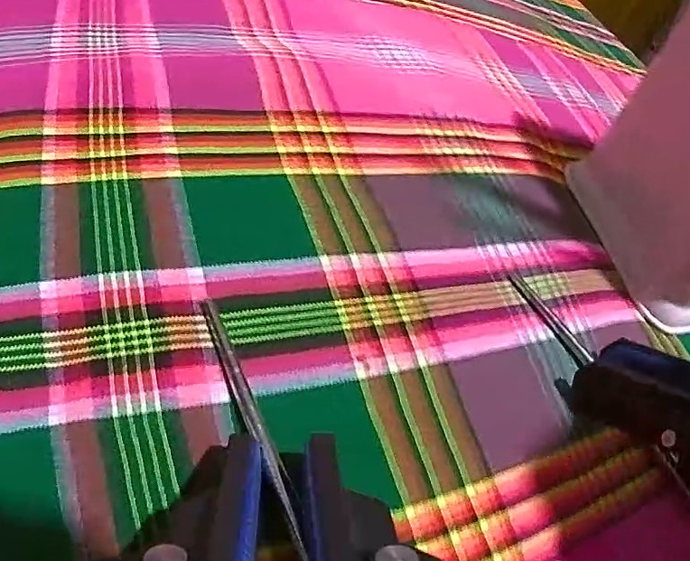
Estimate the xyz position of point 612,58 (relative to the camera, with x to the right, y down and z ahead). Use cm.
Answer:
(24.6, -20.1, 43.3)

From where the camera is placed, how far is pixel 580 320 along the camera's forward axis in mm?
197

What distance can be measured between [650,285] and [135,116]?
21.7 centimetres

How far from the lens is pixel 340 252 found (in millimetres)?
172

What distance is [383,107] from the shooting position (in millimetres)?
227

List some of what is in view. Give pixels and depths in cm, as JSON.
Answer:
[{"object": "thin metal chopstick", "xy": [235, 371], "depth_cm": 13.6}, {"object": "plaid tablecloth", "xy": [22, 181], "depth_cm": 14.4}]

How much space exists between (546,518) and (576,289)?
95 mm

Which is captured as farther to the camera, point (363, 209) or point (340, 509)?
point (363, 209)

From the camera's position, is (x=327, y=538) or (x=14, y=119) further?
(x=14, y=119)

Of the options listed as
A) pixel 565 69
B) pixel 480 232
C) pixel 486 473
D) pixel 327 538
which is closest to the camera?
pixel 327 538

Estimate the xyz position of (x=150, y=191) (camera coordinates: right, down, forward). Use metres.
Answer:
(-0.058, -0.028, 0.160)

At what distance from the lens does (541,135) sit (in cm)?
26.9

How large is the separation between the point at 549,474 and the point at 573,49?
365 mm

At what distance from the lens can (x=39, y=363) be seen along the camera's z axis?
0.118 metres

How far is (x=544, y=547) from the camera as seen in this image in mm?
138

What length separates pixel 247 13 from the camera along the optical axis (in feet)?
0.786

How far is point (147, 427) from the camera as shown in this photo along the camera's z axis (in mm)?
120

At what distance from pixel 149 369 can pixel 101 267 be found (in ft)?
0.106
